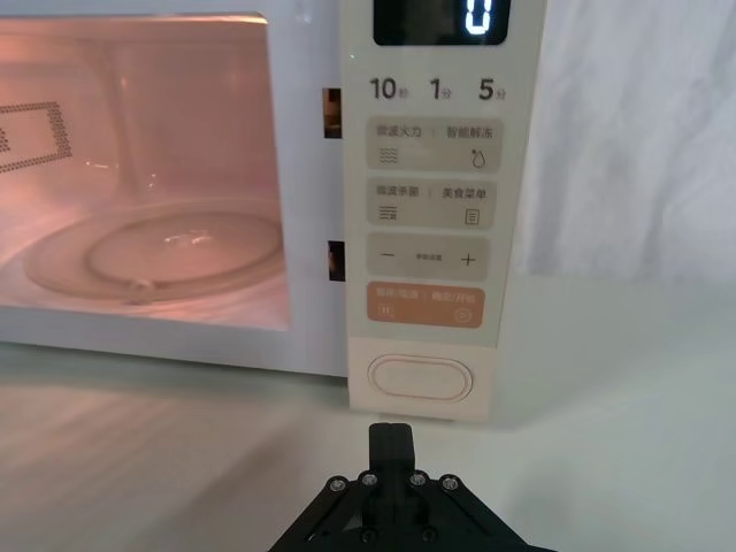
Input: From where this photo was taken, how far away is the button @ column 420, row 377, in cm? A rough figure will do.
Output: 25
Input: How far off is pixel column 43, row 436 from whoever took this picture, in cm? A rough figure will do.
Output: 26
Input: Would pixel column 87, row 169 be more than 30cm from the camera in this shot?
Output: yes
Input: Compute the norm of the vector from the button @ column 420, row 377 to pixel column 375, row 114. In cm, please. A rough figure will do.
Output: 14
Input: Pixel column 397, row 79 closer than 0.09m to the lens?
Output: no
